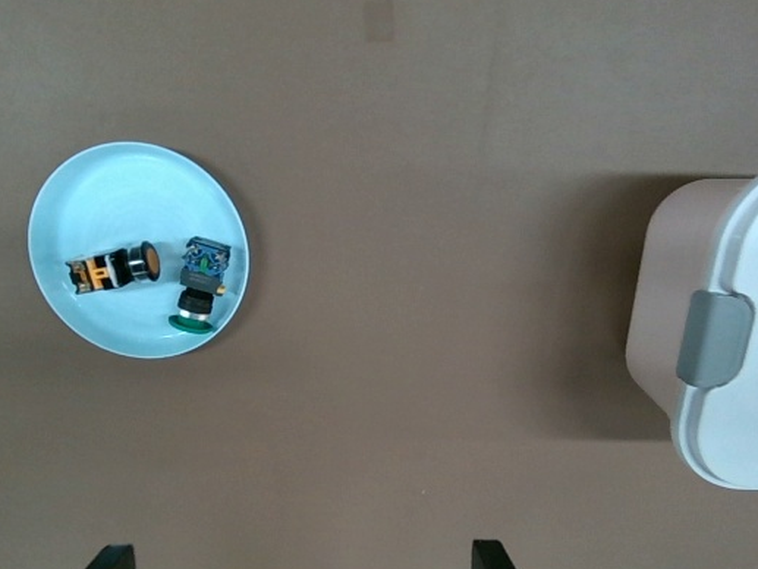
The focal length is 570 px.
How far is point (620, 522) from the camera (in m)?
0.597
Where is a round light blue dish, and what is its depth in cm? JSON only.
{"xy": [119, 195], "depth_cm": 48.0}
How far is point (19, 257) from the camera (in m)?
0.497
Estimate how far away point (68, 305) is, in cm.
50.0
